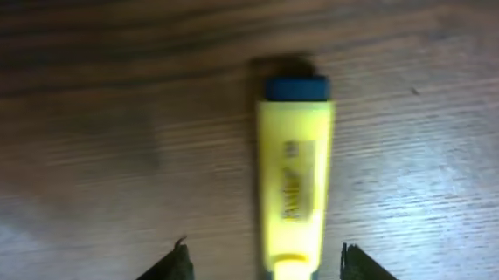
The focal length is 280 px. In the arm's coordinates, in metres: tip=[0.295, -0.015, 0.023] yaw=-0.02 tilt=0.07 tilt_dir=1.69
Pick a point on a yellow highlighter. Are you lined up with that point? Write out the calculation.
Yellow highlighter: at (292, 192)
Spot straight below the gripper: (268, 224)
Gap right in the picture ≈ 0.009 m
Gap up in the picture ≈ 0.015 m
Picture right, in the arm's axes = (cos(yaw), sin(yaw)) = (cos(-0.02), sin(-0.02)) = (1.000, -0.020)
Picture up, in the arm's axes = (-sin(yaw), cos(yaw)) = (0.020, 1.000)
Move = gap right × picture right + gap up × picture up = 0.009 × (1.000, -0.020) + 0.015 × (0.020, 1.000) = (0.009, 0.015) m
New position = tip + move = (0.295, -0.015) + (0.009, 0.015) = (0.304, 0.000) m
Length of the move = √(0.009² + 0.015²) = 0.017 m
Lined up (within 0.02 m)? 0.017 < 0.02, so yes
